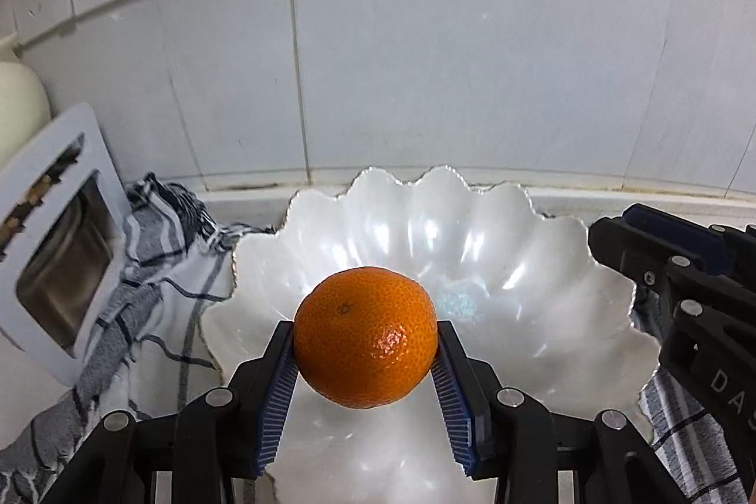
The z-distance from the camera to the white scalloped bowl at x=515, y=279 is 0.281 metres.
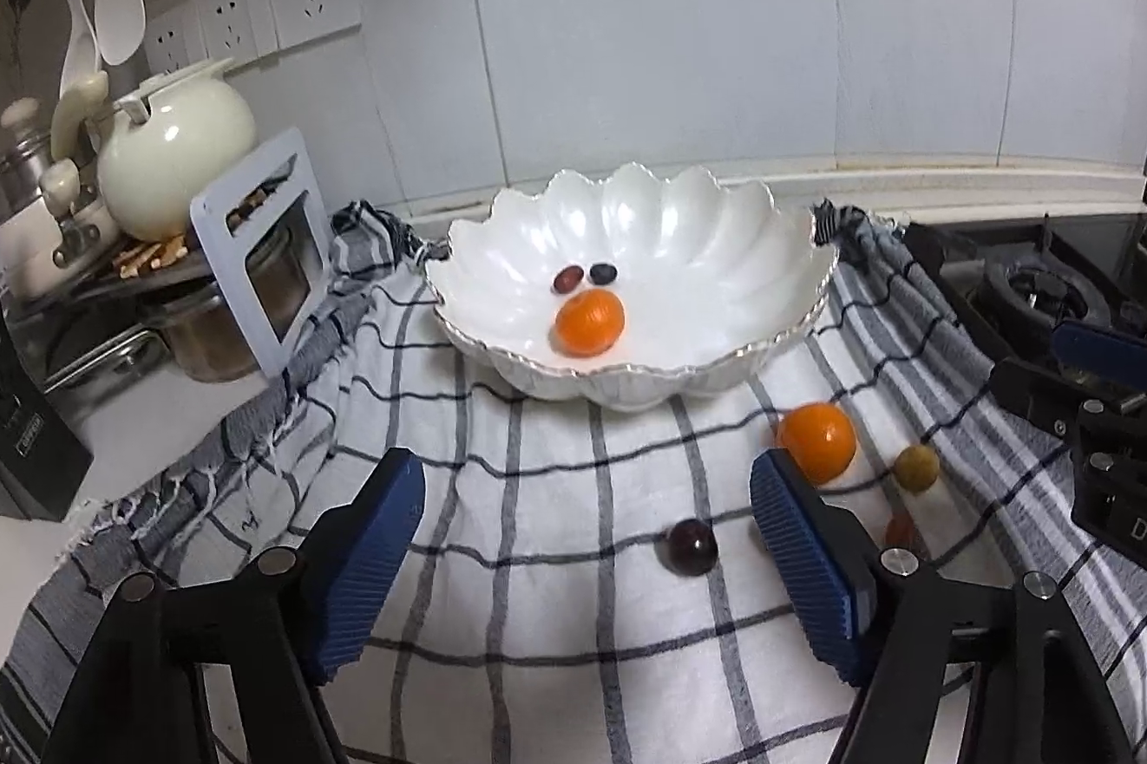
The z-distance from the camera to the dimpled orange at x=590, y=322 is 0.345 metres.
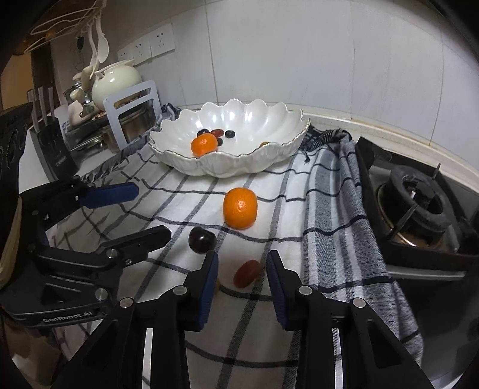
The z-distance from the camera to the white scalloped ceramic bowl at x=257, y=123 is 0.387 metres.
